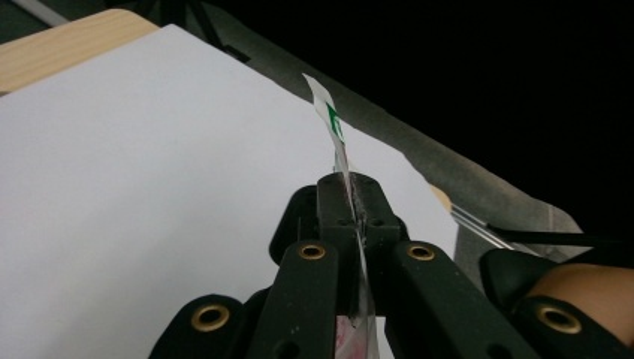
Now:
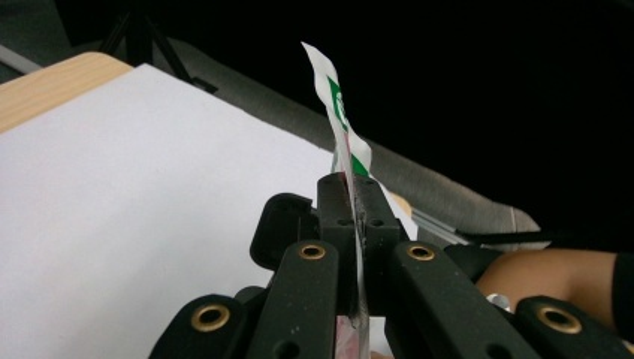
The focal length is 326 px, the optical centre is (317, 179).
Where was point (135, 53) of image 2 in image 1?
[169, 17]
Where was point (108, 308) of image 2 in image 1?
[114, 292]
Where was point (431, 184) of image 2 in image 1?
[465, 174]
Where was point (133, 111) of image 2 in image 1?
[156, 75]
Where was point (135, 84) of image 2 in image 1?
[160, 46]
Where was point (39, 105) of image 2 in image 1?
[60, 63]
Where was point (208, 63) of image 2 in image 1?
[241, 31]
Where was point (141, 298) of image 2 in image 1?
[150, 283]
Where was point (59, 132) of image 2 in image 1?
[76, 93]
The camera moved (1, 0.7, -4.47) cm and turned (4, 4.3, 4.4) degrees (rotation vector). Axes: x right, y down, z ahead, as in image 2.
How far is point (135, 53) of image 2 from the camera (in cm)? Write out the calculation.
Same point in image 1: (169, 17)
Lens distortion: small
Corrected for the turn = (169, 17) rotated by (-4, -4.3, -4.4) degrees = (132, 52)
Disparity in x = 132 - 135 = -3 px, too small to triangulate
Depth by eye ≈ 144.8 cm
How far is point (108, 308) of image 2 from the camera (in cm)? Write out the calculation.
Same point in image 1: (114, 292)
Lens distortion: small
Corrected for the turn = (114, 292) rotated by (-4, -4.3, -4.4) degrees = (83, 343)
Disparity in y = 343 - 308 = 35 px
Pixels from centre = 343 - 179 = 164 px
Depth = (focal length × move down - pixels from centre × move ahead) / disparity = (326 × 0.7 - 164 × (-4.47)) / 35 = (228.2 - (-733.08)) / 35 = 961.28 / 35 = 27.5 cm
